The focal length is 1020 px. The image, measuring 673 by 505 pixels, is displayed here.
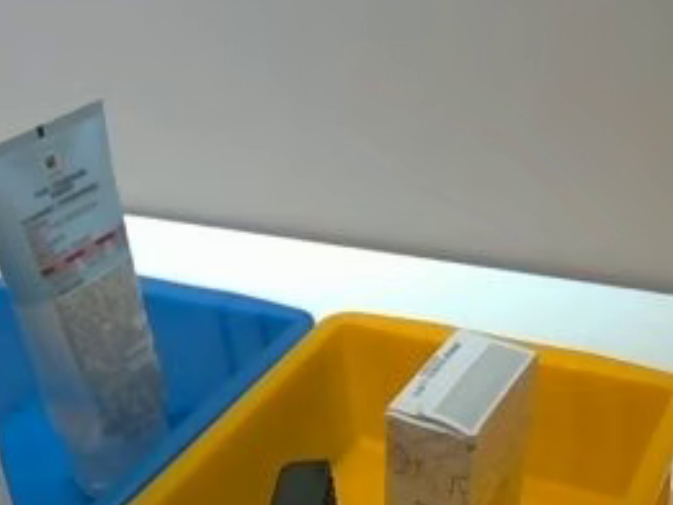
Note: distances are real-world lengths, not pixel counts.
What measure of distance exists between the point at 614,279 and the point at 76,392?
1.130 ft

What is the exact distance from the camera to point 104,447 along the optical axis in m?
0.433

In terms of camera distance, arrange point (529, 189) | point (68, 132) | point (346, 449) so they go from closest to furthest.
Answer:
point (68, 132) < point (346, 449) < point (529, 189)

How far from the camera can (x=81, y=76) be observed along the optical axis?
73.9cm

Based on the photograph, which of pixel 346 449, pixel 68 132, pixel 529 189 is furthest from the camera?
pixel 529 189

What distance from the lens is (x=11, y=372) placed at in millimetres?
567

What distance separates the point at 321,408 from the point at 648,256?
0.246 m

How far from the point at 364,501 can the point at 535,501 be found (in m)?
0.079

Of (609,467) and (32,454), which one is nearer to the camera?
(609,467)

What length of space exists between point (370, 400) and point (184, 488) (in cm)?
12.6

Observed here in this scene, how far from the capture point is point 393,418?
14.01 inches

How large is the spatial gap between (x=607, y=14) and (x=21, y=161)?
31.1 cm

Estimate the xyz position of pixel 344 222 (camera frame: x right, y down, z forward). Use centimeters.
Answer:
(0.7, -1.9, 69.9)

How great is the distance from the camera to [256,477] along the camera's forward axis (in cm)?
43.6

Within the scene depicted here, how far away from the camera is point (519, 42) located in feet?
1.887

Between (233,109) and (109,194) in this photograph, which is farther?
(233,109)

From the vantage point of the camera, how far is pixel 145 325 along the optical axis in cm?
43.8

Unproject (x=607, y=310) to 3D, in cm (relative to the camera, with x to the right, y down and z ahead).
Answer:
(16.3, 3.4, 59.7)

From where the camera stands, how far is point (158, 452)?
0.409 metres

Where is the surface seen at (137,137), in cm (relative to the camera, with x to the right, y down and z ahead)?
(-13.3, -7.7, 74.5)

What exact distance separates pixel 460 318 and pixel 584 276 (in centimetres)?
9.1

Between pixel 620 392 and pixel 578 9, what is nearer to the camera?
pixel 620 392

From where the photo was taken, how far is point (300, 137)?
2.229 feet
